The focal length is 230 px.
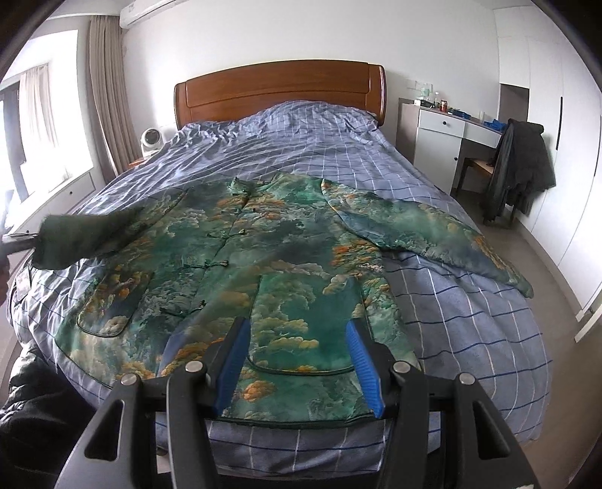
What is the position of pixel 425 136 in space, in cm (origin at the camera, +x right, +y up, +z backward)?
(96.2, 93.5, -137.4)

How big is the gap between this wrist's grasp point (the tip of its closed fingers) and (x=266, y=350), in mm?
124

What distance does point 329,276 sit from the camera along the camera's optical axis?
1.054 feet

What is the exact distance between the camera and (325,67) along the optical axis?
1405mm

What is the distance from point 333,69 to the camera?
55.35 inches

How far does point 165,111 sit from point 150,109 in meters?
0.229

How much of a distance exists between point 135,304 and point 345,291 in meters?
0.313

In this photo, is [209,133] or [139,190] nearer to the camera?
[139,190]

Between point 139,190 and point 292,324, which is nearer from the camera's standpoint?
point 292,324

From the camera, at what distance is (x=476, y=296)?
289 mm

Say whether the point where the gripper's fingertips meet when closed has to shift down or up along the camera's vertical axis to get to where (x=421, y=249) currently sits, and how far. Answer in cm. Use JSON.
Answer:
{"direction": "up", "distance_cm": 5.5}

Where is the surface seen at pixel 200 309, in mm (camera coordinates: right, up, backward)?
(-121, -62, -267)

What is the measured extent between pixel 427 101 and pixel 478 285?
1.881 meters

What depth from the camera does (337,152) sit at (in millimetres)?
933

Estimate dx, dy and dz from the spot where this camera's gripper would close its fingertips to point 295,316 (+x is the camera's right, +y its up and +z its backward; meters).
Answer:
(-0.004, -0.029, -0.136)

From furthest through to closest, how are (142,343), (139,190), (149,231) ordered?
1. (139,190)
2. (149,231)
3. (142,343)

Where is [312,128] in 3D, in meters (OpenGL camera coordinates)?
(0.093, 0.851, -1.331)

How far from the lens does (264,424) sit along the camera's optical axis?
17.6cm

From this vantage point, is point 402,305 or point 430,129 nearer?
point 402,305

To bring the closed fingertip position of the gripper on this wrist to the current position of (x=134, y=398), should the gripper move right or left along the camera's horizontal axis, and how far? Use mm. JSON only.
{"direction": "left", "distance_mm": 54}

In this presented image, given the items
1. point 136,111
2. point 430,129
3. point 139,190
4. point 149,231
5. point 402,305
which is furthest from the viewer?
point 136,111

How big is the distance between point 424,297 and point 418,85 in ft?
7.196

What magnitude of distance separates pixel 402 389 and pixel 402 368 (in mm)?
11

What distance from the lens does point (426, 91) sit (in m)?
1.414

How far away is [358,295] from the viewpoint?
289 millimetres

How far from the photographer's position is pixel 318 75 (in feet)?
4.754

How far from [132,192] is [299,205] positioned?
2.481 ft
